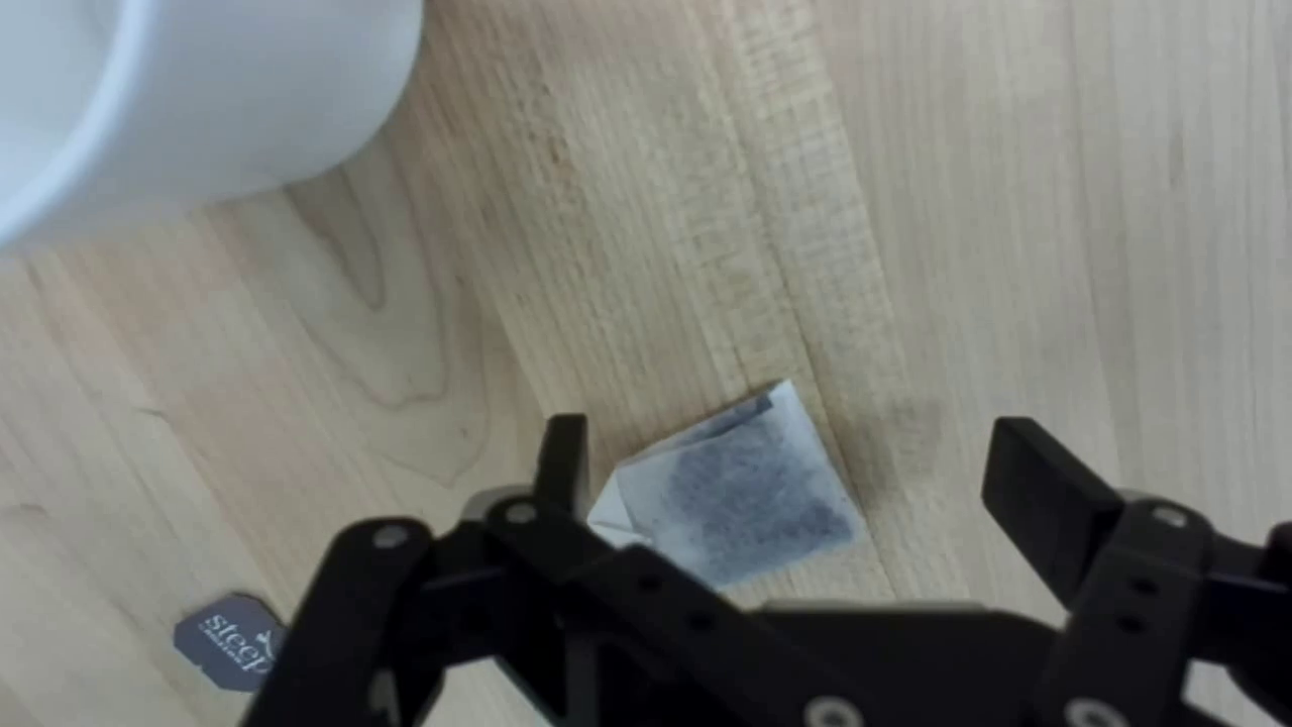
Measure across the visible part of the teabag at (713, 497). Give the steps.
Real size ≈ 4.1 cm
Opposite edges: (679, 432), (754, 576)
Size in pixels = √((754 − 679)² + (576 − 432)²) = 162 px
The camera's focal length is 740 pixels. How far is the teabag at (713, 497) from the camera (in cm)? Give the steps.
Distance = focal length × real size ÷ size in pixels = 740 × 4.1 ÷ 162 = 18.7 cm
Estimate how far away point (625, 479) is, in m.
0.18
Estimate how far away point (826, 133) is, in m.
0.15
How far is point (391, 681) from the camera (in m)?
0.09
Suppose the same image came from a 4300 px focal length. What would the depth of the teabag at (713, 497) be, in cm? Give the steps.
Distance = focal length × real size ÷ size in pixels = 4300 × 4.1 ÷ 162 = 108.8 cm
